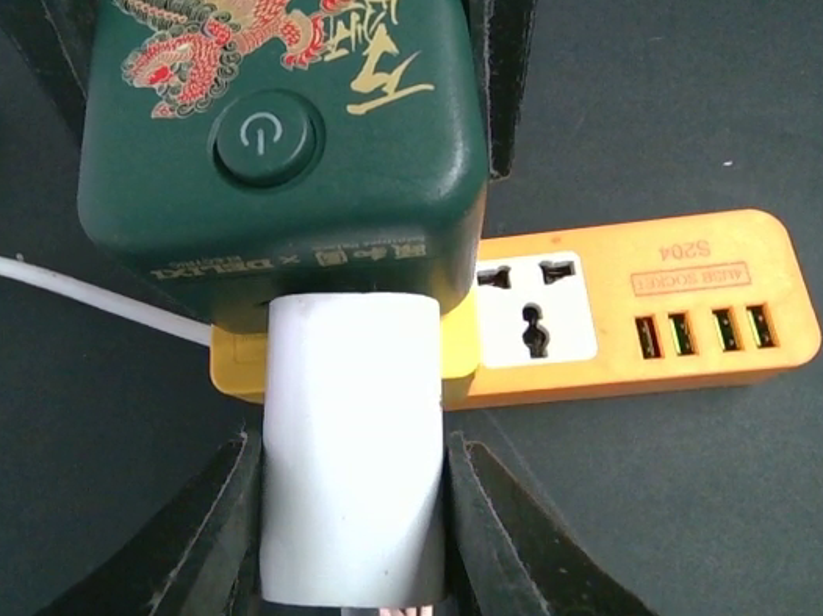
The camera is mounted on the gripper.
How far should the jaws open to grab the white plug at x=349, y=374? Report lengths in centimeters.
About 2.6 centimeters, judging by the image.
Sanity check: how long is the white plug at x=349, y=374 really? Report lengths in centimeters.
It measures roughly 4.2 centimeters.
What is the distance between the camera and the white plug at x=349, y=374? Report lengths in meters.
Looks like 0.087 meters.
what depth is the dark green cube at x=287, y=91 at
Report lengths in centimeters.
8.5 centimeters.
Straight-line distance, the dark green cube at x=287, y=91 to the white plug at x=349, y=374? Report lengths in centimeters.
Roughly 4.0 centimeters in a straight line.
